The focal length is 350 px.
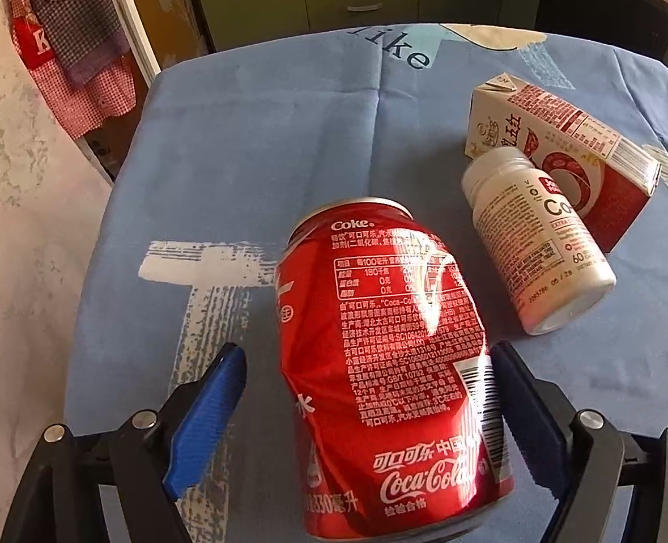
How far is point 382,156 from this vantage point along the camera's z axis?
21.2 centimetres

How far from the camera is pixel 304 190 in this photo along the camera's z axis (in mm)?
205

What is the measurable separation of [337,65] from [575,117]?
200mm

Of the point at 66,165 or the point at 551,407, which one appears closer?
the point at 551,407

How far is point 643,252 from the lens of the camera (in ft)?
0.498

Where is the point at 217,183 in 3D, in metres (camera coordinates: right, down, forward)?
(-0.078, -0.057, 0.218)

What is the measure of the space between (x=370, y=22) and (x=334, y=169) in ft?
4.492

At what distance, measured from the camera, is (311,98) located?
0.248 metres

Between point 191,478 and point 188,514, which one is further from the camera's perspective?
point 188,514

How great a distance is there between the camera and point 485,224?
0.145 meters

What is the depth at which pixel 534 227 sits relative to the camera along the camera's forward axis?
0.123 meters

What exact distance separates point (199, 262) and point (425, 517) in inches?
6.67

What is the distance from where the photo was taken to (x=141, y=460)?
0.198 ft

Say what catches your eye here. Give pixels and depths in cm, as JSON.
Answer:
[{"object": "red-white carton", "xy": [569, 151], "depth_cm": 14.0}]

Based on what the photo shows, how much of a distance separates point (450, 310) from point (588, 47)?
1.261 feet

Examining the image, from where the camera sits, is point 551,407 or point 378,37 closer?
point 551,407

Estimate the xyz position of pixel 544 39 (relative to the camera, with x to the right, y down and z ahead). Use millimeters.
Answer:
(212, -239, 250)

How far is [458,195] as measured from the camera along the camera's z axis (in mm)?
189
